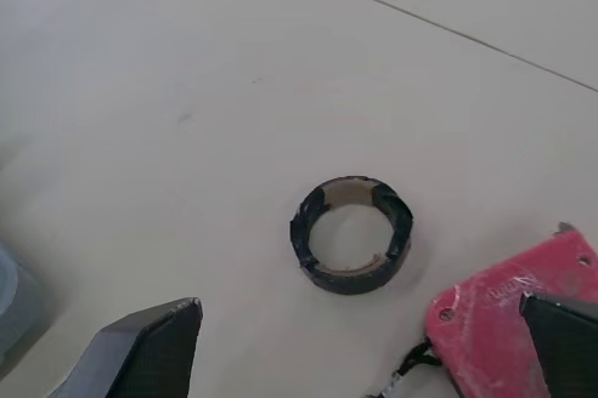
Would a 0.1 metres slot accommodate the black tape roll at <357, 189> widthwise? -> yes
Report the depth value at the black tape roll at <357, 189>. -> ~18.1 centimetres
